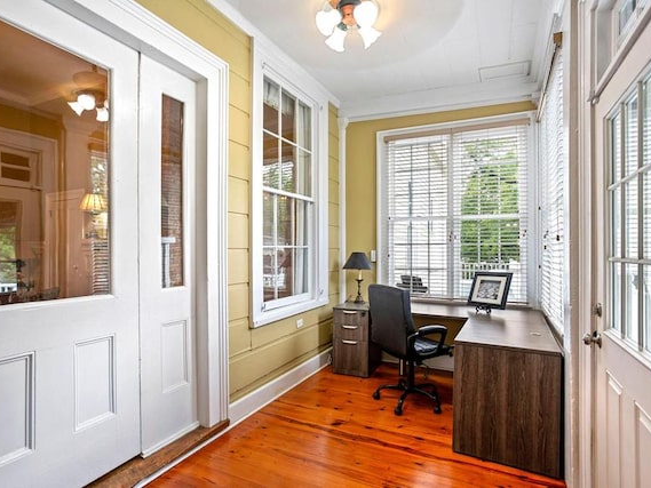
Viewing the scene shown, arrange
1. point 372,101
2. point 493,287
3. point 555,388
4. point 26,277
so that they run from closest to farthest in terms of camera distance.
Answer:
1. point 26,277
2. point 555,388
3. point 493,287
4. point 372,101

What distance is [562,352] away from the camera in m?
2.05

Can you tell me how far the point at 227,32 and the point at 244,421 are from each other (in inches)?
105

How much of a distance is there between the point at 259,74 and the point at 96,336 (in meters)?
2.07

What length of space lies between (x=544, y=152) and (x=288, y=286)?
244cm

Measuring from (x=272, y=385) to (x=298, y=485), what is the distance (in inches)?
42.9

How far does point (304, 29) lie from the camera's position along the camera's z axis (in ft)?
8.82

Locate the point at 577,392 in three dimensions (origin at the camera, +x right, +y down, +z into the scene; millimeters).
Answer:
(1199, 708, 1768)

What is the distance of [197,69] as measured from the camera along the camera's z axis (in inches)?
90.3

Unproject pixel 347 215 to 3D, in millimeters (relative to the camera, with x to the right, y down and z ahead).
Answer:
(246, -321, 4238)

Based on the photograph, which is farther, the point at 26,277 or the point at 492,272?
the point at 492,272

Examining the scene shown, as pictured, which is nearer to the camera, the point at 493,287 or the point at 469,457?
the point at 469,457

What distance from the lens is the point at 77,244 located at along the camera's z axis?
1.83 metres

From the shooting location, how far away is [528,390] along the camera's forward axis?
2.09 metres

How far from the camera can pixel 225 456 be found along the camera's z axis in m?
2.21

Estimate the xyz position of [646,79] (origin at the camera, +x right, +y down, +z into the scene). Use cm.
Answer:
(96, -49, 110)

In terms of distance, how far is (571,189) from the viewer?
5.90ft

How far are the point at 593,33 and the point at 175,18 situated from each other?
210 centimetres

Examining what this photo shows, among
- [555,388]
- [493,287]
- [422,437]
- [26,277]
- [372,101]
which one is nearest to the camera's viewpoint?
[26,277]

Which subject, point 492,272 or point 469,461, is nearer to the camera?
point 469,461

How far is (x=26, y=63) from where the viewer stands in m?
1.64

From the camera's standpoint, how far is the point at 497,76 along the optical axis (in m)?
3.38

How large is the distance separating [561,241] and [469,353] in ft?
2.79
